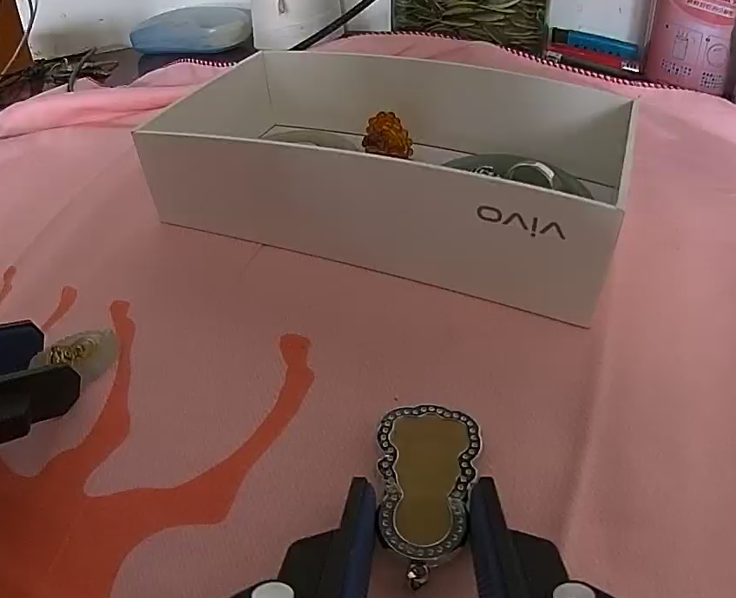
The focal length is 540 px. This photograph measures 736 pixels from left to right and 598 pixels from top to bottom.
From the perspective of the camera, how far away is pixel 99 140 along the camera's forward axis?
0.307 m

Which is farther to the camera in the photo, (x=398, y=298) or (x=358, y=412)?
(x=398, y=298)

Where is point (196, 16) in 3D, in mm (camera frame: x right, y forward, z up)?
(-166, 439, 272)

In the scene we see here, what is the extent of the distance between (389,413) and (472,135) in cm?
14.8

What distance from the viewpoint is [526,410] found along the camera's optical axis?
0.141m

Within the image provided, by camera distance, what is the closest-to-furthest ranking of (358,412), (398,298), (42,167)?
(358,412) < (398,298) < (42,167)

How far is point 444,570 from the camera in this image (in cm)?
11.1

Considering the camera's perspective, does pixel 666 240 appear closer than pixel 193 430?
No

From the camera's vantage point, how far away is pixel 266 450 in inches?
5.51

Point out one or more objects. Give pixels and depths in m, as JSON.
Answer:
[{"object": "pink cloth", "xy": [727, 423], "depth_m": 0.129}, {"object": "white box", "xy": [389, 230], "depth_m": 0.172}]

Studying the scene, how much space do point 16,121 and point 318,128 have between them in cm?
26.6

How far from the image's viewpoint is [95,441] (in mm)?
146

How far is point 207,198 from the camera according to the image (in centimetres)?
20.2

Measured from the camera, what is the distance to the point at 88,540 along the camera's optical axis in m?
0.122

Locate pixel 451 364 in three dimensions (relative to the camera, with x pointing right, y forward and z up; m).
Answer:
(0.025, 0.156, -0.019)

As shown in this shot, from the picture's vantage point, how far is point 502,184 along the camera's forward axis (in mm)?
143

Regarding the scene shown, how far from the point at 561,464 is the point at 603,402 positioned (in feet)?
0.083

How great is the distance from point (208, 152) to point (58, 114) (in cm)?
24.5
